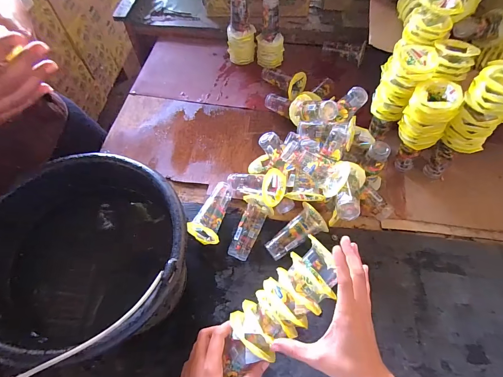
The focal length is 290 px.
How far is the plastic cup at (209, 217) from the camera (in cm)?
59.5
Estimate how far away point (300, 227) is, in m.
0.536
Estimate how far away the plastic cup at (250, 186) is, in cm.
60.5
